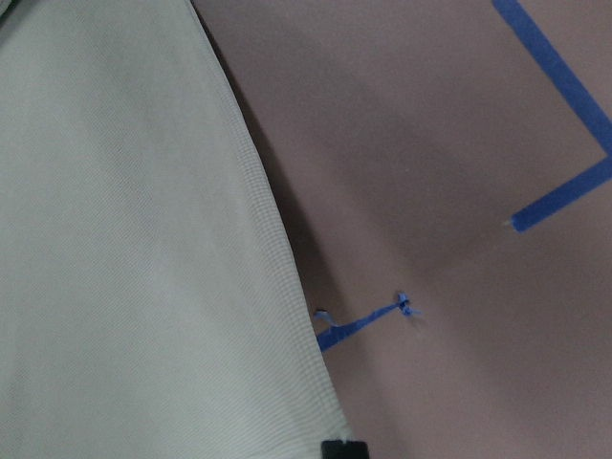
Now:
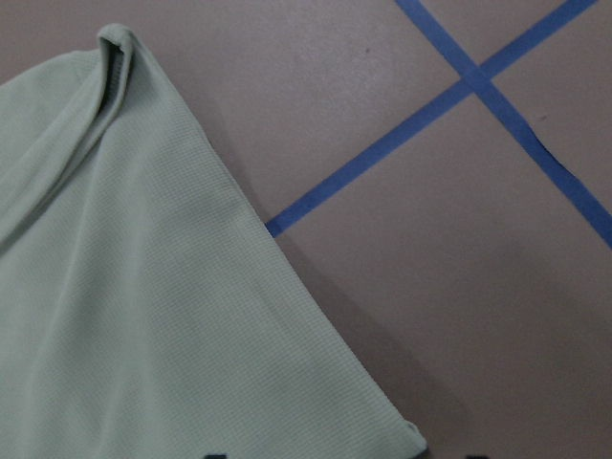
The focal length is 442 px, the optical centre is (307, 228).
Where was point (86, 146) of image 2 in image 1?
out of view
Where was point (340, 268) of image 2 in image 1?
out of view
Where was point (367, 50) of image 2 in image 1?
out of view
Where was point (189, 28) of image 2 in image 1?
out of view
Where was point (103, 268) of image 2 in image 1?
out of view
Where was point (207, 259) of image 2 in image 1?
out of view
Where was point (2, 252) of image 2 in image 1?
out of view
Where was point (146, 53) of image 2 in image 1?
out of view
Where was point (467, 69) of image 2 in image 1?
out of view
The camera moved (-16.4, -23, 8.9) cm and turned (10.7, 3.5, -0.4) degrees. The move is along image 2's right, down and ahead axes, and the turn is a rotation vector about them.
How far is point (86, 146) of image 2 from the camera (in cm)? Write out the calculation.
In image 1: out of view, so can't triangulate
Depth ≈ 28.1 cm
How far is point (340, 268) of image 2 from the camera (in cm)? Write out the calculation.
In image 1: out of view, so can't triangulate
Depth ≈ 23.6 cm
